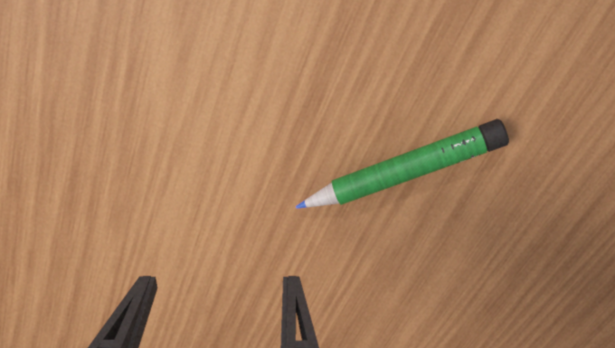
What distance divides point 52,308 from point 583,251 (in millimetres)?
274

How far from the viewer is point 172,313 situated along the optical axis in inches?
11.12

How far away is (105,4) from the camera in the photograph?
0.656 ft

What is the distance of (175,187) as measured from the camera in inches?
9.51

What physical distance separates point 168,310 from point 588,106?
8.78 inches

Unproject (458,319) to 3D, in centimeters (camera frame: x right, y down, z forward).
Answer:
(8.0, 7.8, 28.4)

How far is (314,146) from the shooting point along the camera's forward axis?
231 millimetres

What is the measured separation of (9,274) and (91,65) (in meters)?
0.130

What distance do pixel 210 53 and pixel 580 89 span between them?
0.488 feet

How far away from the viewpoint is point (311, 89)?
0.714 feet

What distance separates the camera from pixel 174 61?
0.693ft

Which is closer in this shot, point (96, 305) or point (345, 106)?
point (345, 106)

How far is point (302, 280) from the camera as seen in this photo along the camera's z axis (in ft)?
0.886

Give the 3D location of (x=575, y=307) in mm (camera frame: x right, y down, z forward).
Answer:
(140, 70, 279)

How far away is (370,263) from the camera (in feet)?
0.867
